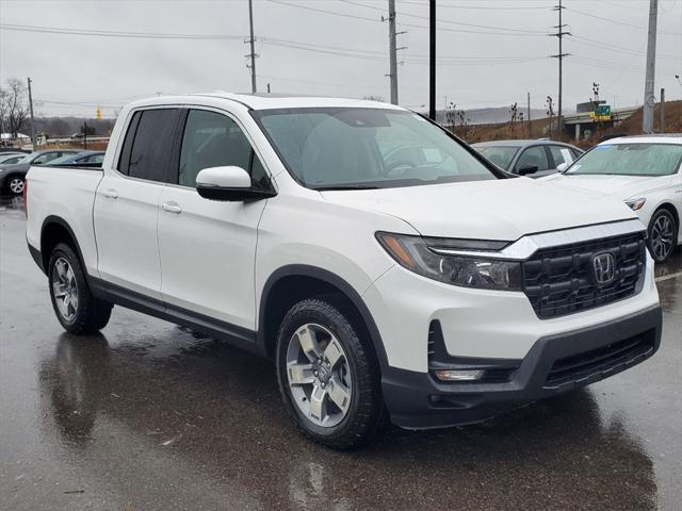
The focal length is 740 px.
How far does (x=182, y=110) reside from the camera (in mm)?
5172

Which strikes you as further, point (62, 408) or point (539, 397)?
point (62, 408)

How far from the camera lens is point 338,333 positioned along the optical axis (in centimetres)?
376

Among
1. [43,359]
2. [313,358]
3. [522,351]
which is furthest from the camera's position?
[43,359]

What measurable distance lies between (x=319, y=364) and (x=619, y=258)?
5.49 ft

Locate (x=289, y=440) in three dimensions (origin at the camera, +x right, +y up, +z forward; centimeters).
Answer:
(-29, -103, 415)

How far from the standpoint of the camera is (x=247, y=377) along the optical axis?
17.3 ft

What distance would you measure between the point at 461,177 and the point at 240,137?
4.64 feet

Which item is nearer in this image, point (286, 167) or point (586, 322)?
point (586, 322)

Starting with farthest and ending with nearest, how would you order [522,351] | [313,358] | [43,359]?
[43,359] > [313,358] > [522,351]

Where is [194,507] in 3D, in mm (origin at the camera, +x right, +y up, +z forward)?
(-670, -1152, 3402)

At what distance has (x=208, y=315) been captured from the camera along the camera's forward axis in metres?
4.64

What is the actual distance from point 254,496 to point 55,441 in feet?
4.57

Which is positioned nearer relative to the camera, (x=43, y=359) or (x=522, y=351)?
(x=522, y=351)

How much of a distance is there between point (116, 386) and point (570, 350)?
3.15 meters

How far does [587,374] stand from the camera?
143 inches

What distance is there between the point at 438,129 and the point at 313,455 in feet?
8.82

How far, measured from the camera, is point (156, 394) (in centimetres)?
496

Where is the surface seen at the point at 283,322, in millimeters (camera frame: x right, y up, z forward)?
(-312, -365, 4078)

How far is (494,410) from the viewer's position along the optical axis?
138 inches

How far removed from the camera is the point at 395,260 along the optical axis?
3.49m

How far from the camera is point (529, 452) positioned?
12.8 feet

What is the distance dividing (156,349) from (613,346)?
3.69 meters
